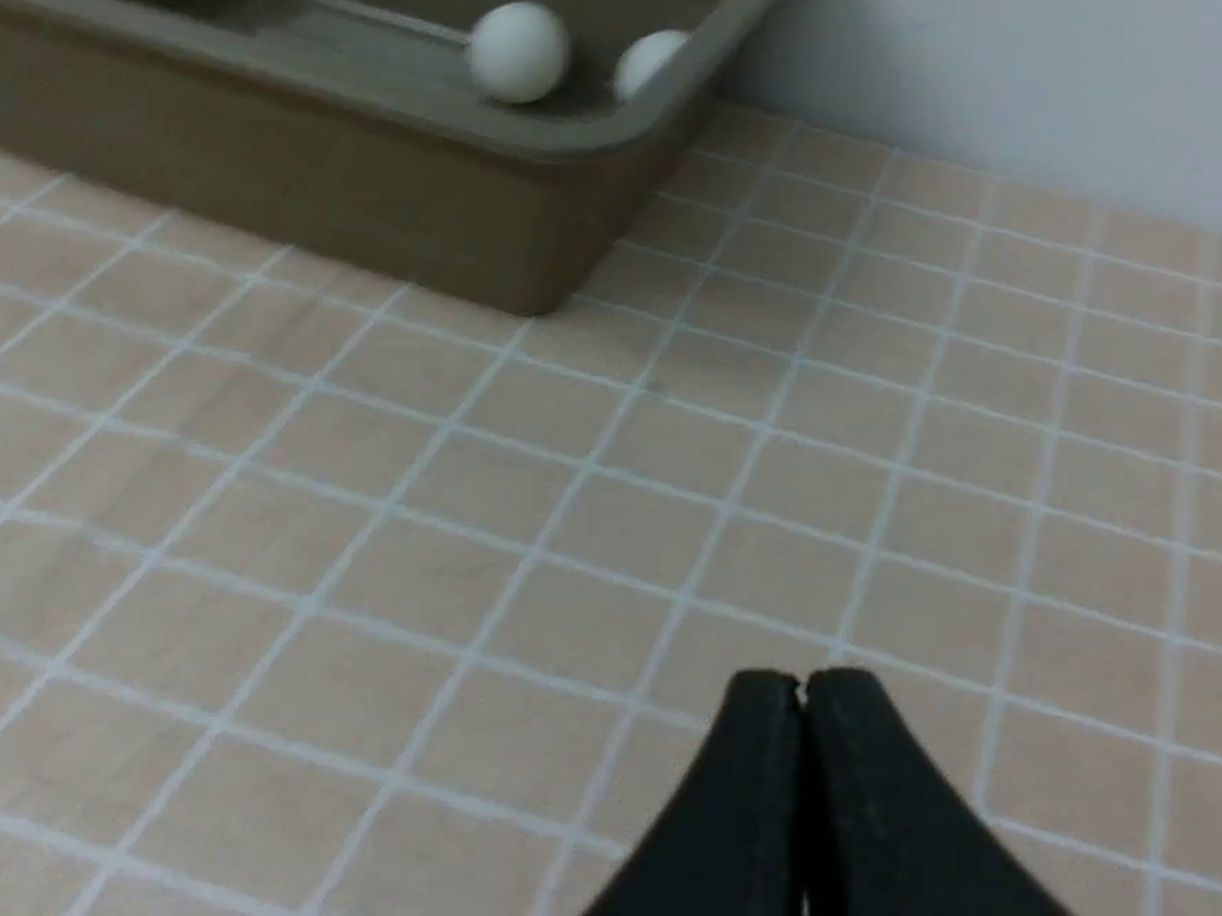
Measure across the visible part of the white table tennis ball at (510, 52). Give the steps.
Physical span ~ 4.3 cm
Opposite edges: (467, 52), (569, 52)
Span in the image = 569 - 467 = 102 px
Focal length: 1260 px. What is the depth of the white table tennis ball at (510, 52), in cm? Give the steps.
Distance = focal length * physical span / span in the image = 1260 * 4.3 / 102 = 53.1 cm
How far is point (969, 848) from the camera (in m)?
0.08
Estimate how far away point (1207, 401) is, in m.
0.47
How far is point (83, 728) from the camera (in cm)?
31.6
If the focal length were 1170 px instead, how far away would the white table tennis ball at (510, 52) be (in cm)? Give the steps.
Distance = focal length * physical span / span in the image = 1170 * 4.3 / 102 = 49.3 cm
